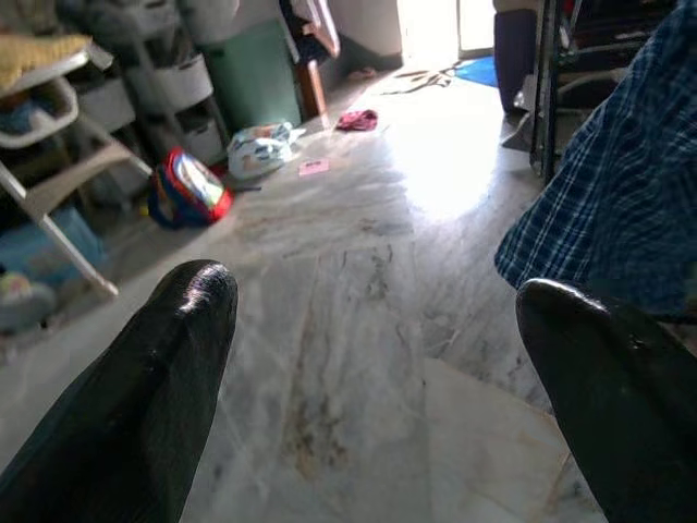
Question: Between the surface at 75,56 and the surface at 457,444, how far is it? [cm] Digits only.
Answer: 156.7

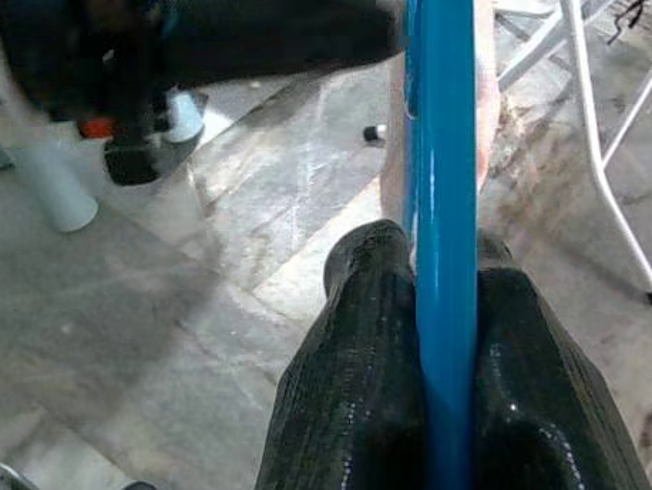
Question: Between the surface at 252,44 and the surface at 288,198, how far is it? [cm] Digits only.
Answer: 89.6

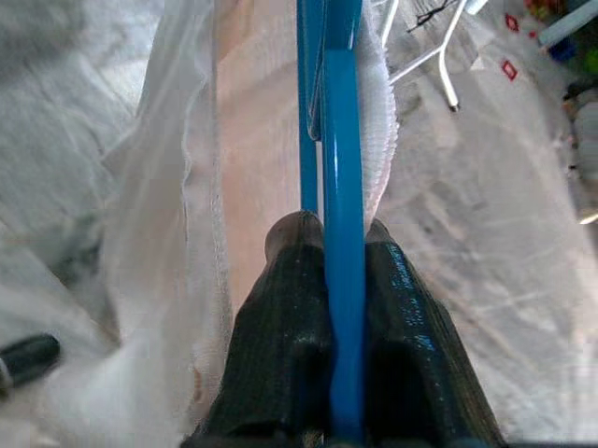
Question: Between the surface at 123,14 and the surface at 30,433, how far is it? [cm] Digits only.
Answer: 83.6

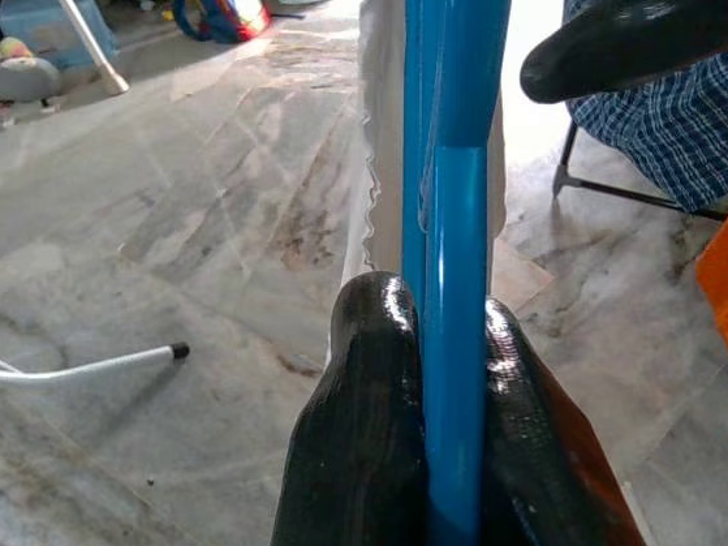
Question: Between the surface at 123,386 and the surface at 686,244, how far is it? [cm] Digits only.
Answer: 109.3

